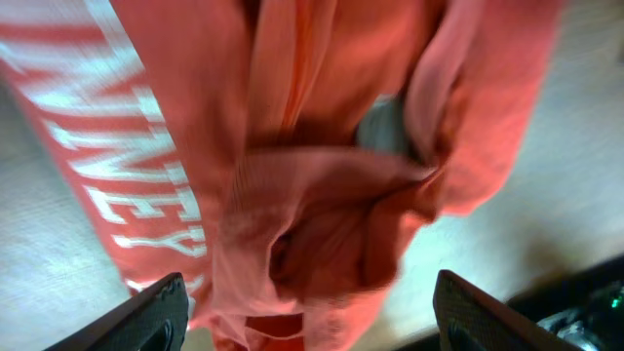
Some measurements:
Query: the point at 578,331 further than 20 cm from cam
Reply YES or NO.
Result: YES
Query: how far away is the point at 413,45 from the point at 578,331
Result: about 42.3 cm
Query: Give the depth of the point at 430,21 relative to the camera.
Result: about 15.4 cm
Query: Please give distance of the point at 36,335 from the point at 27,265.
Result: about 6.4 cm
